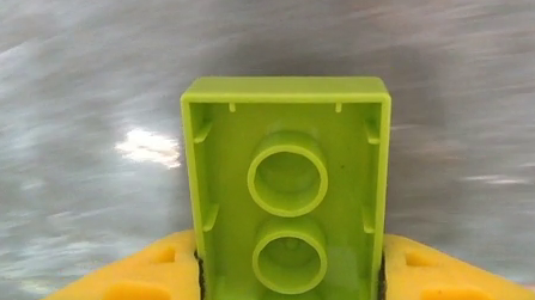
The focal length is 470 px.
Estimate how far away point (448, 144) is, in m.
0.093
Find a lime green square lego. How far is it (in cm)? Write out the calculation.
Position in the image: (287, 151)
Endpoints: (195, 226), (383, 226)
Span in the image = 383 − 195 = 188 px
Actual span ≈ 3.2 cm
Depth = focal length × actual span ÷ span in the image = 470 × 3.2 ÷ 188 = 8.0 cm
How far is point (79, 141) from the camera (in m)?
0.097
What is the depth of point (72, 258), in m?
0.106
